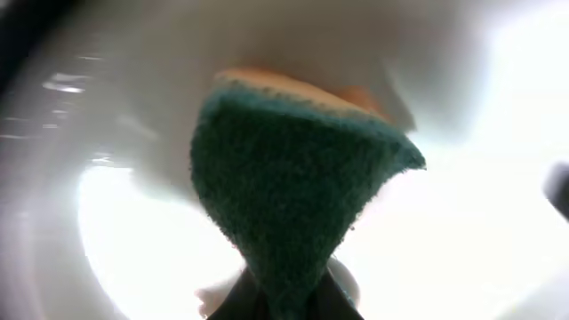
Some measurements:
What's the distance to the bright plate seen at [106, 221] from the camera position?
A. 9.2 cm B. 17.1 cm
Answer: A.
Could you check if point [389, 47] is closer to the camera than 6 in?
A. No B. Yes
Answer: B.
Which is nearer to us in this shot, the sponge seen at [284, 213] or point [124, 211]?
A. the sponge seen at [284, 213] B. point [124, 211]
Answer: A.
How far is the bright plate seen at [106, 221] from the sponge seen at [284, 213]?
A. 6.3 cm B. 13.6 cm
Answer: A.
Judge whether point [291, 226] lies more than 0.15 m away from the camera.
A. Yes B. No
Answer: B.
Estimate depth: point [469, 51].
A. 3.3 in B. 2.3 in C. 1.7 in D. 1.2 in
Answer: A.
